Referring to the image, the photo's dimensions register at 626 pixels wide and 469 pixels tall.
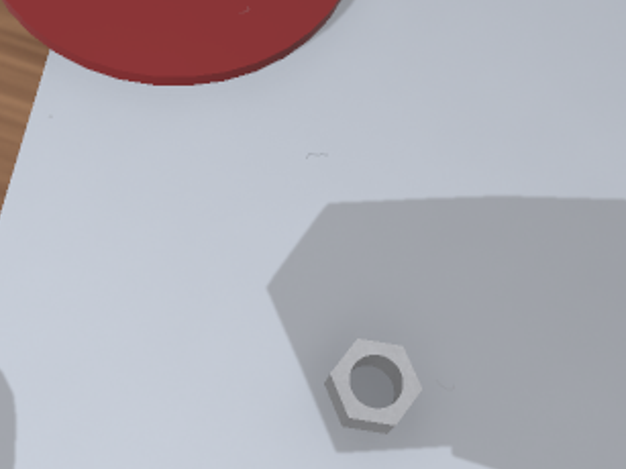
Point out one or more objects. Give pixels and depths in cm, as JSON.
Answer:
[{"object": "nut", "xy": [392, 368], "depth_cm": 20.1}]

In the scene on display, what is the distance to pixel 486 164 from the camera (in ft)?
0.750

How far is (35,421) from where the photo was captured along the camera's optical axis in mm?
193

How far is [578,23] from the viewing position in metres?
0.248

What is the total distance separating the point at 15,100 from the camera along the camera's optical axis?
0.718 ft

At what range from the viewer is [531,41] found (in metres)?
0.244

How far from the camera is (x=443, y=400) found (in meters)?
0.206

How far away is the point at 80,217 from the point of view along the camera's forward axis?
0.210m

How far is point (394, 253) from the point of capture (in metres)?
0.217

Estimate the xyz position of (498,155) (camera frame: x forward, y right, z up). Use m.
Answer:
(0.230, 0.043, 0.018)
